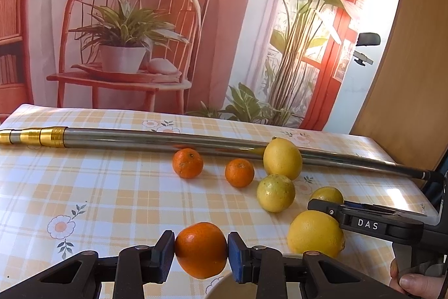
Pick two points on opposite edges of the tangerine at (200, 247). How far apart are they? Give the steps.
Actual size ≈ 3.4 cm
Opposite edges: (193, 224), (210, 277)
Apparent size = √((210 - 193)² + (277 - 224)²) = 56 px
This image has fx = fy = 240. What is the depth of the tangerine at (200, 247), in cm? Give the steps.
Depth = focal length · actual size / apparent size = 240 · 3.4 / 56 = 14.6 cm
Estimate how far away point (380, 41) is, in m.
0.649
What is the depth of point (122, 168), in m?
0.302
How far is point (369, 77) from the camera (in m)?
0.794
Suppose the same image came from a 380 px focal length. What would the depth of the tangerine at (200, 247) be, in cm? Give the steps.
Depth = focal length · actual size / apparent size = 380 · 3.4 / 56 = 23.1 cm
